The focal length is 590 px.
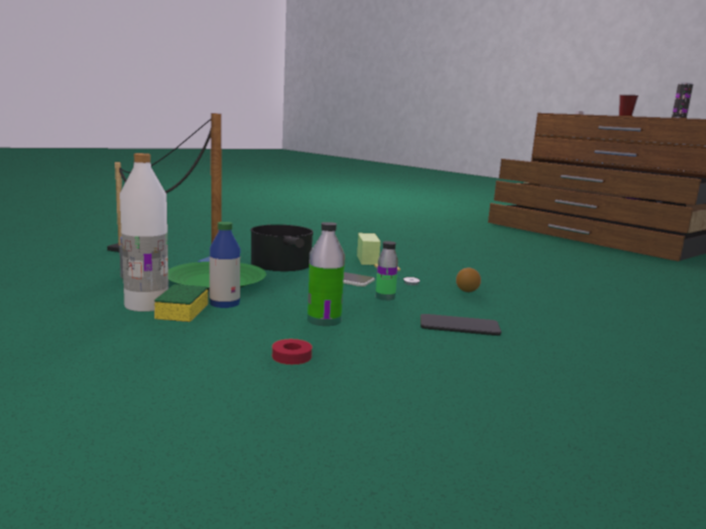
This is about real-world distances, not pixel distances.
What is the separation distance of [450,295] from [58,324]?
2.810 ft

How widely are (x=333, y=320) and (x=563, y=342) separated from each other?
0.452 metres

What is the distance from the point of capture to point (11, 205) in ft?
7.423

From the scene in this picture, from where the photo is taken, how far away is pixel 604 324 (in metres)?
1.290

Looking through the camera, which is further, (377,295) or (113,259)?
(113,259)

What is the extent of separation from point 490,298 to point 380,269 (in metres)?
0.285

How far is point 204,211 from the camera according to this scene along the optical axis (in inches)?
93.68

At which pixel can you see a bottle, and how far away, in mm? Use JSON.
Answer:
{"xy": [326, 278], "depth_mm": 1149}

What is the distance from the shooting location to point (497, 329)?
119.2 cm

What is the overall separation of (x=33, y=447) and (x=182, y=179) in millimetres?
966

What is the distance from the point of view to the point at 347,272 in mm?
1548

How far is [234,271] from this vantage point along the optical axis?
123.5 cm

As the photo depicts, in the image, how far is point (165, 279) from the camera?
1.213m

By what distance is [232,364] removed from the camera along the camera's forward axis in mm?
972

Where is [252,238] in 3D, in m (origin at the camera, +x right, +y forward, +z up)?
(-0.268, 1.574, 0.070)

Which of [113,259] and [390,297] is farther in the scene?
[113,259]

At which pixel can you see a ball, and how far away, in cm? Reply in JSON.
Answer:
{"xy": [468, 279], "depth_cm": 143.4}

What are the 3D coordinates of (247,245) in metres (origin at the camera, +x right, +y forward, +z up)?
(-0.328, 1.833, 0.060)

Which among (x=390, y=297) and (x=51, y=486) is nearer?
(x=51, y=486)
